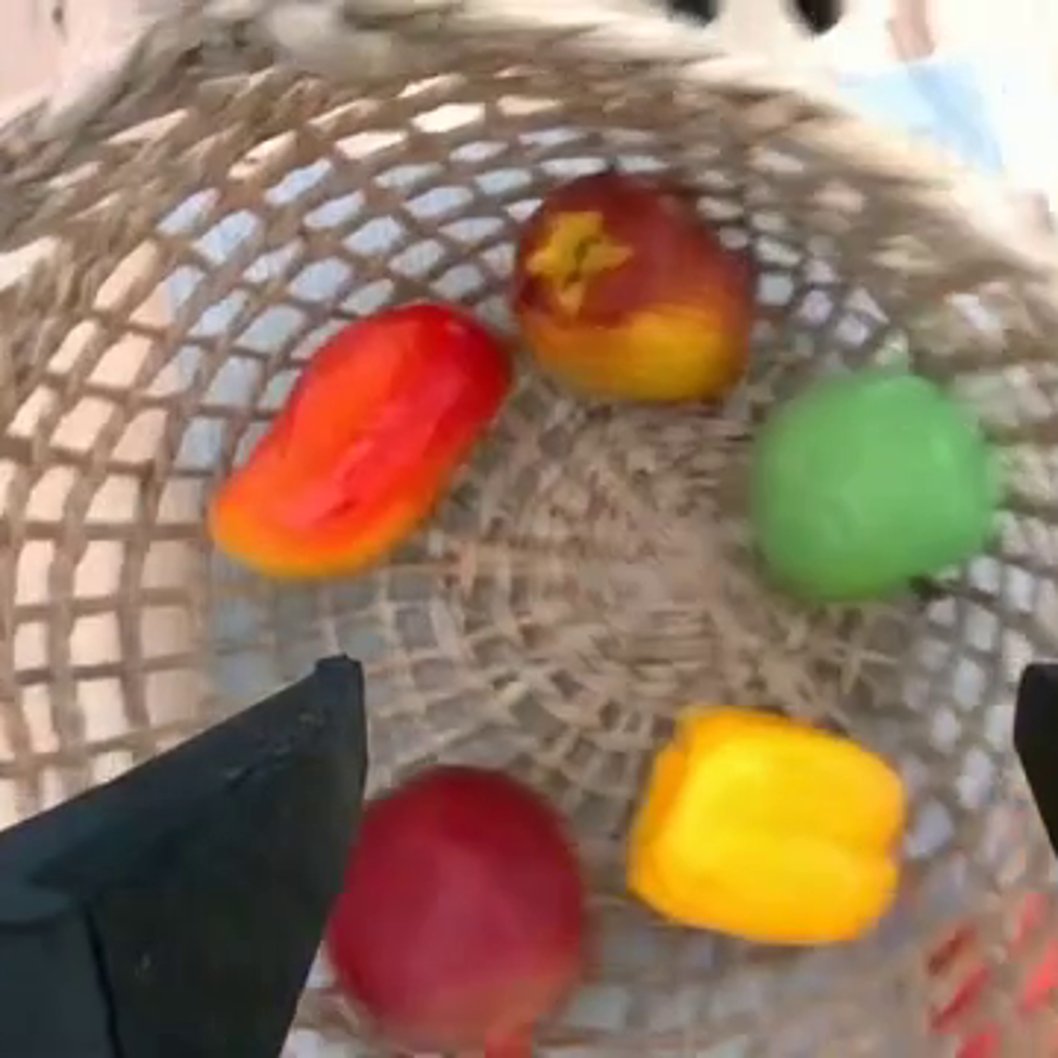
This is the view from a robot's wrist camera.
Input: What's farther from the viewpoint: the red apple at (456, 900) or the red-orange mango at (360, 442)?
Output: the red-orange mango
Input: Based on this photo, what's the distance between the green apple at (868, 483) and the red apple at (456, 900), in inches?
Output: 6.7 inches
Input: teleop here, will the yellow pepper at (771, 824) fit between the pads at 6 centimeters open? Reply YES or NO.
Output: NO
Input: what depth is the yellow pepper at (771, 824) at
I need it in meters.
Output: 0.276 meters
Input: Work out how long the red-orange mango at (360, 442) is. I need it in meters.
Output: 0.101 meters
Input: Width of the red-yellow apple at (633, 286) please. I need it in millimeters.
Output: 76 millimeters
